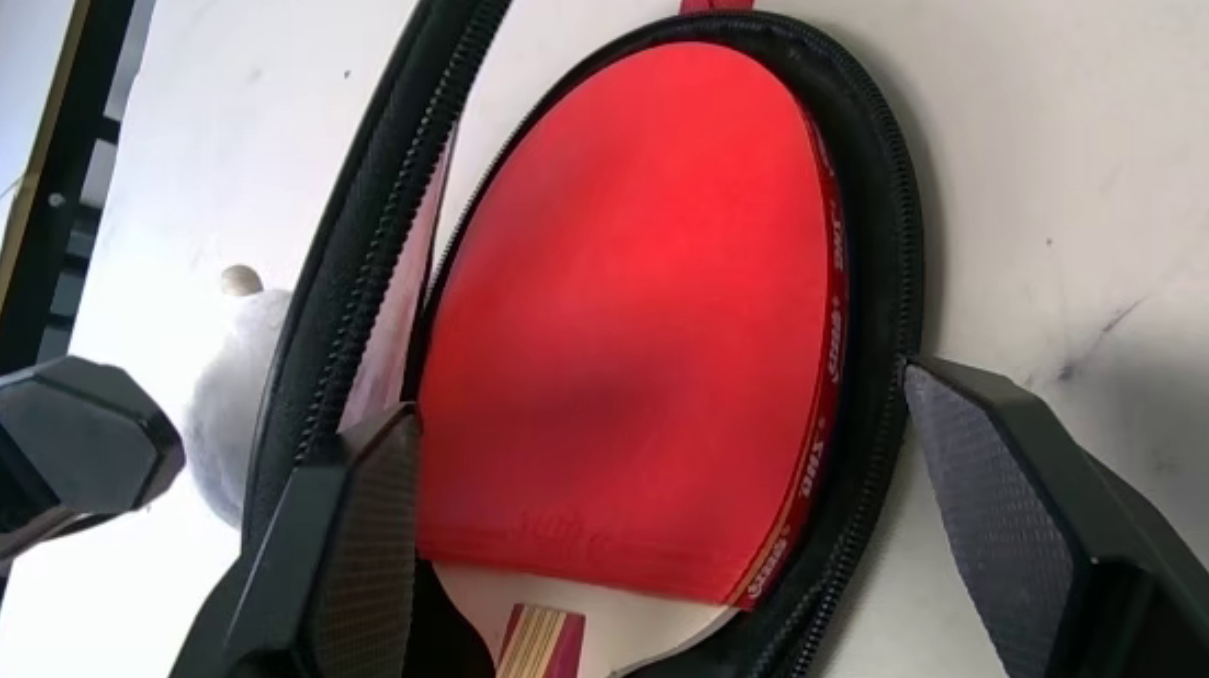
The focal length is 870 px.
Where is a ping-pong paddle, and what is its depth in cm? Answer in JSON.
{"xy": [670, 244], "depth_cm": 22.7}
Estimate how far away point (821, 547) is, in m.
0.190
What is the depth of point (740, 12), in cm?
23.9
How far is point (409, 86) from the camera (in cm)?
13.6
